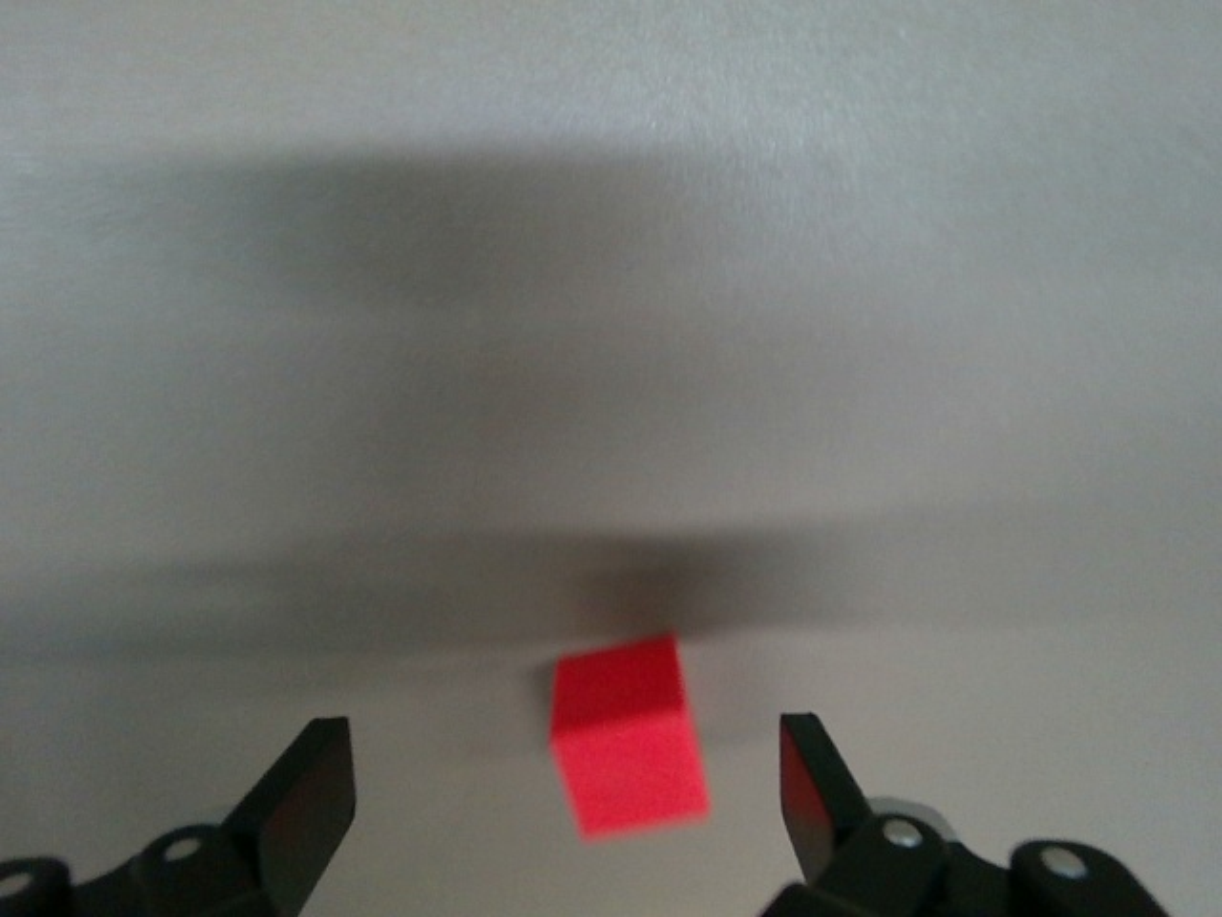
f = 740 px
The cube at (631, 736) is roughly 3.6 cm across.
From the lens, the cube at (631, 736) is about 18.4 cm away.
